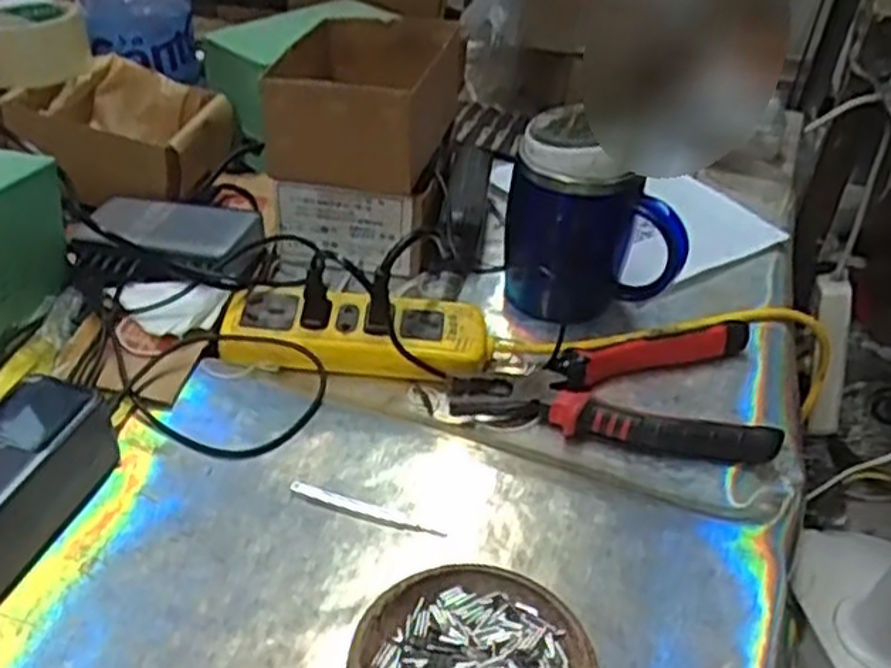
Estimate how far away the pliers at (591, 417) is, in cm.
57.3
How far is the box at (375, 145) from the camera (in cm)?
69.0
